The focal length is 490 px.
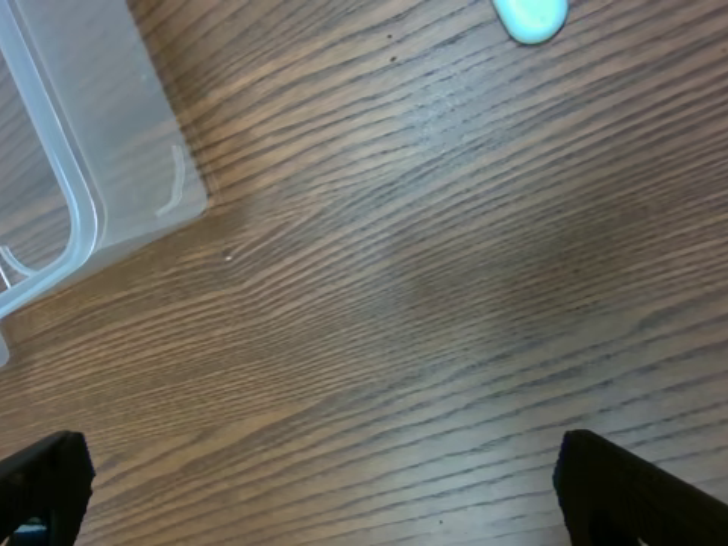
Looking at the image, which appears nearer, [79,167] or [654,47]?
[654,47]

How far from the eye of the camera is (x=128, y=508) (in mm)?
306

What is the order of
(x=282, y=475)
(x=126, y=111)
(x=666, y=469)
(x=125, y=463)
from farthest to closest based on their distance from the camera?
(x=125, y=463), (x=282, y=475), (x=126, y=111), (x=666, y=469)

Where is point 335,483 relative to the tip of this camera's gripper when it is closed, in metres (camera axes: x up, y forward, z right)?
(-0.078, 0.168, -0.006)

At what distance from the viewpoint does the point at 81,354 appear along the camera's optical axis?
0.289 m

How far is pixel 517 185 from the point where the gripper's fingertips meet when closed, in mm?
155

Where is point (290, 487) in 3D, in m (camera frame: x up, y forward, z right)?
(-0.119, 0.271, -0.041)

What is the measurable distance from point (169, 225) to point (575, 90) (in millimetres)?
200

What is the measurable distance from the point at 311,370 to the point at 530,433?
0.351 ft

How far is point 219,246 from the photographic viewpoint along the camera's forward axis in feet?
0.821

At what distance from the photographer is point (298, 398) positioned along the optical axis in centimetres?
25.7

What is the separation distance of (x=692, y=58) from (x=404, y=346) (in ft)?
0.520

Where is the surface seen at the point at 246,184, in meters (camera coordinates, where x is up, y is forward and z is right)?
(0.044, 0.240, -0.059)

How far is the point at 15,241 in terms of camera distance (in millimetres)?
284

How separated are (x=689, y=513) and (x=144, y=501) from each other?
1.041ft

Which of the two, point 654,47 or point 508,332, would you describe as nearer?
point 654,47

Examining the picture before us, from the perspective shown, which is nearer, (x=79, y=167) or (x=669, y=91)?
(x=669, y=91)

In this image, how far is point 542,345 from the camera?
0.730 ft

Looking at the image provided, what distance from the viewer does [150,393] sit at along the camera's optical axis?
0.281m

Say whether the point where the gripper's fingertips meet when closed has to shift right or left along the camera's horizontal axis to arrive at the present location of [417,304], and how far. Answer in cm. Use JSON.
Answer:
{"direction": "right", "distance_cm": 3.4}

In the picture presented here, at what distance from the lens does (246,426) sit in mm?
270

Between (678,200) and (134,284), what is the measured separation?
0.859ft

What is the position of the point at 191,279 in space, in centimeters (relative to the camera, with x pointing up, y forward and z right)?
(-0.4, 25.9, -9.3)

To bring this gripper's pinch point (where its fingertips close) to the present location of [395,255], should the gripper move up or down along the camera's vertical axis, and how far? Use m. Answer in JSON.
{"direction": "up", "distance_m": 0.043}

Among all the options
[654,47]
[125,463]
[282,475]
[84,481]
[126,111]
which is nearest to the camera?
[84,481]

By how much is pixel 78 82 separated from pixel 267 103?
0.113 metres

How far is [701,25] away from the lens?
0.610ft
